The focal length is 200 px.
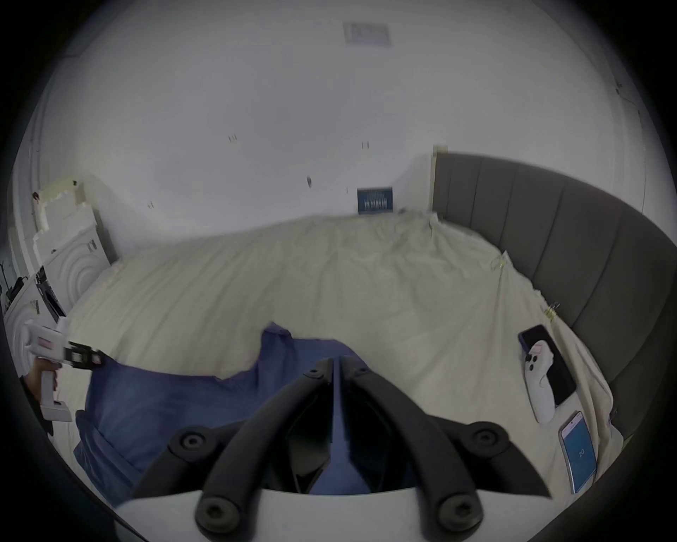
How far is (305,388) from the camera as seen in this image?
7.5 cm

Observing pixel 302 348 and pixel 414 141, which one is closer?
pixel 302 348

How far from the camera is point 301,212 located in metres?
1.064

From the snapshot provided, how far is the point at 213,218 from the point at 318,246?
0.801 metres

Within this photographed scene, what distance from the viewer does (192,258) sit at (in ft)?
2.330

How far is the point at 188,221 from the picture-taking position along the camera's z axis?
100.9cm

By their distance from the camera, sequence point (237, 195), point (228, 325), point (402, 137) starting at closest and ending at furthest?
point (228, 325) < point (402, 137) < point (237, 195)

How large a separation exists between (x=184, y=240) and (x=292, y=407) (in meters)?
1.449

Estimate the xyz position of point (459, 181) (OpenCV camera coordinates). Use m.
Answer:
(0.461, -0.342, 0.627)

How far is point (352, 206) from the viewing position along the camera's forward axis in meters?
1.067

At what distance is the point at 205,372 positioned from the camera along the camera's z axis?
29.5 cm

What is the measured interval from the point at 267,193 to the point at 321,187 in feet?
0.962

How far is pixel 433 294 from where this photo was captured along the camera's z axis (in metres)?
0.419

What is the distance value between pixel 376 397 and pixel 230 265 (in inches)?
26.66

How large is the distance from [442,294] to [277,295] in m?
0.390

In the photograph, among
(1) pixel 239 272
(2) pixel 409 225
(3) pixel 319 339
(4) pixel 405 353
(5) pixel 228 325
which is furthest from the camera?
(2) pixel 409 225

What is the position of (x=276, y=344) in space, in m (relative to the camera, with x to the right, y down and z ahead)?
(-0.112, 0.132, 0.336)

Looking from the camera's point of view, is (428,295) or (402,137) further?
(402,137)

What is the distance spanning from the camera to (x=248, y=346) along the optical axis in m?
0.350

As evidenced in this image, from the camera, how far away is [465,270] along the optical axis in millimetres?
469

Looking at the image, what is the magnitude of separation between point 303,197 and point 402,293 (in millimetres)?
807

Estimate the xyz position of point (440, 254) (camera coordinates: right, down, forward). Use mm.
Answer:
(303, -50, 547)

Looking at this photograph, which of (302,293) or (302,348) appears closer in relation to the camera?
(302,348)
